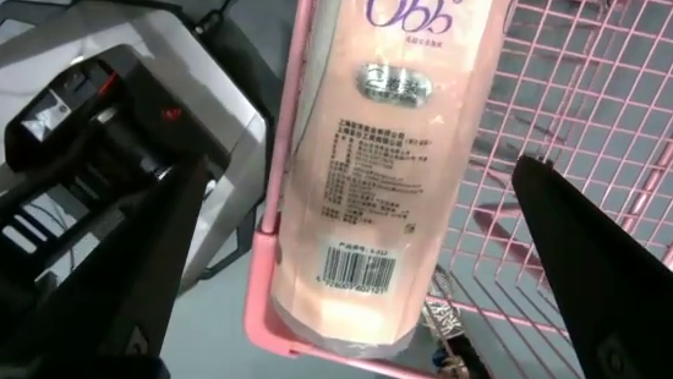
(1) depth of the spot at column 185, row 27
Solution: 0.61 meters.
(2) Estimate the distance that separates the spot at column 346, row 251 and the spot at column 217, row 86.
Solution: 0.55 meters.
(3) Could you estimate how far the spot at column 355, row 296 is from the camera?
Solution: 0.18 meters.
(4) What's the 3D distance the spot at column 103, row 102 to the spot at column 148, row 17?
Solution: 0.18 meters.
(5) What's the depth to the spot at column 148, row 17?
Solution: 0.59 meters.
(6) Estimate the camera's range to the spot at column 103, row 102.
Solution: 0.68 meters.
